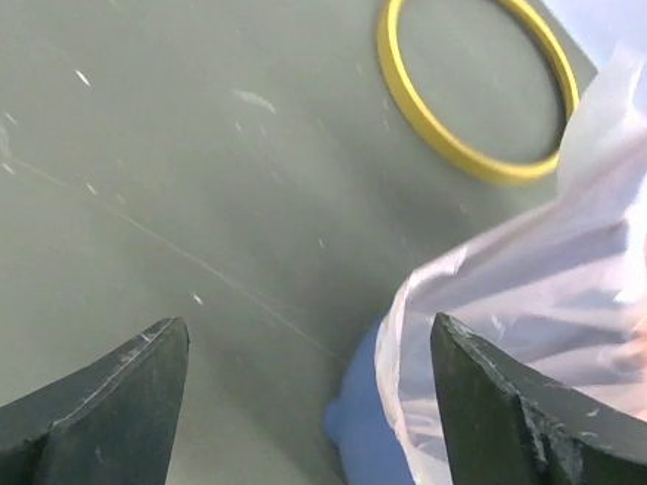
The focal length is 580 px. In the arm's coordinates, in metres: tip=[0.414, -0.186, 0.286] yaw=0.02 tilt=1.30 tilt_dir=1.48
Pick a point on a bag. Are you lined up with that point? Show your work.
Bag: at (624, 289)
Spot straight below the gripper: (160, 434)
Offset right in the picture ~ 0.106 m
Offset up in the picture ~ 0.023 m
Picture right, in the arm's axes = (cos(yaw), sin(yaw)) = (cos(0.02), sin(0.02)) = (1.000, 0.020)
Picture up, in the arm's axes = (-sin(yaw), cos(yaw)) = (-0.020, 1.000)
Move = offset right * picture right + offset up * picture up = 0.106 * (1.000, 0.020) + 0.023 * (-0.020, 1.000) = (0.106, 0.025) m
New position = tip + move = (0.414, -0.186) + (0.106, 0.025) = (0.520, -0.161) m
Length of the move = sqrt(0.106**2 + 0.025**2) = 0.109 m
Lined up (within 0.02 m)? 0.109 >= 0.02, so no
